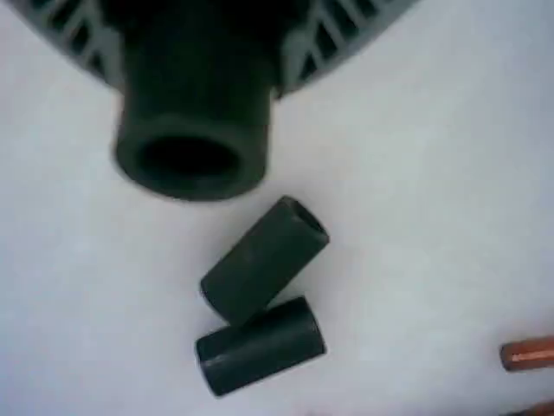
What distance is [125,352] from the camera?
223 mm

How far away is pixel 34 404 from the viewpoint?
217 millimetres

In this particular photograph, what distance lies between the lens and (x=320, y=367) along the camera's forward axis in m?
0.205

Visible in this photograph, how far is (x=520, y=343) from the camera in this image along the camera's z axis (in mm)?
192

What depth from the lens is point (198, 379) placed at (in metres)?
0.211

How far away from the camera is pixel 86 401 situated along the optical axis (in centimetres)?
21.3

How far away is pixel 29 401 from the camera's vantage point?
218mm

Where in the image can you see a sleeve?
(195,147)

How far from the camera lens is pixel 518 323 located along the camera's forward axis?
200 millimetres
